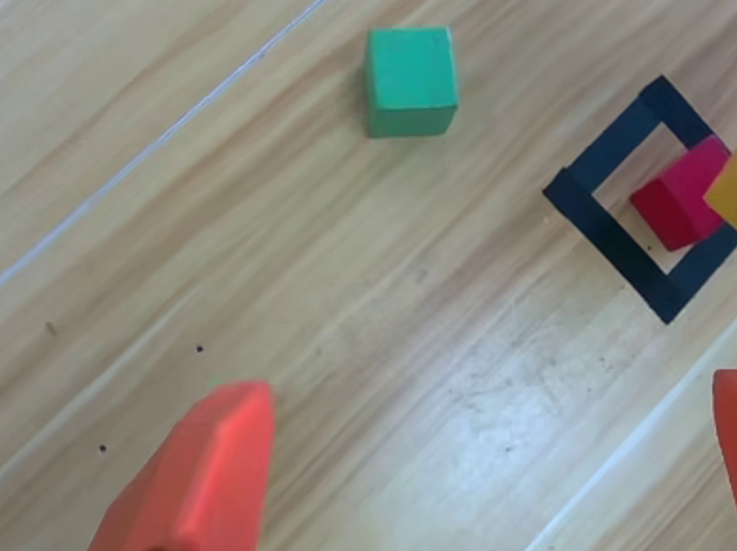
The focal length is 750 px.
**Question:** How wide is the green cube at (x=410, y=63), for grasping purposes? Reply in plain English.
**Answer:** To fit around the green cube at (x=410, y=63), the fingers should spread 43 mm.

**Question:** Compute the depth of the red cube at (x=671, y=205) in camera coordinates. Reply in plain English.
**Answer:** Seen from the camera, the red cube at (x=671, y=205) lies at a depth of 391 mm.

